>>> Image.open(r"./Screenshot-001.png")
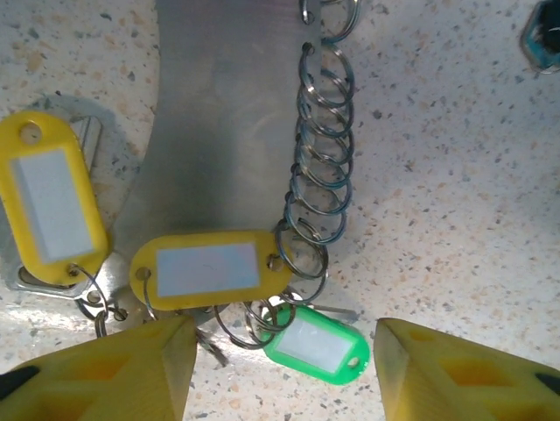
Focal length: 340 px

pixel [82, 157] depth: 4 in
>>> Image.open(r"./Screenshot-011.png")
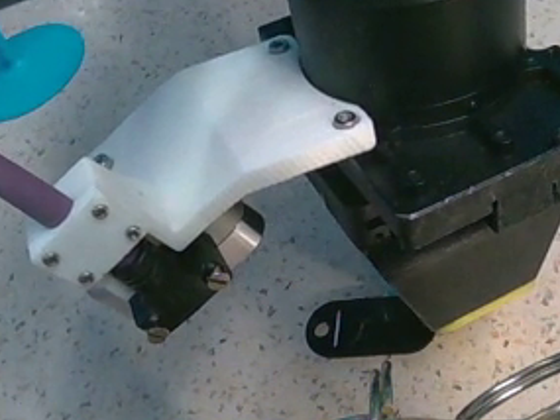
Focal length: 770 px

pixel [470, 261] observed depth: 8 in
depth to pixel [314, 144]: 7 in
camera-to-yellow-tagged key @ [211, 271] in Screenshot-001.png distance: 4 in
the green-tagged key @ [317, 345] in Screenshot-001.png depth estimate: 5 in
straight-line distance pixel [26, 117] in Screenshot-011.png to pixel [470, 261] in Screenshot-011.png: 12 in
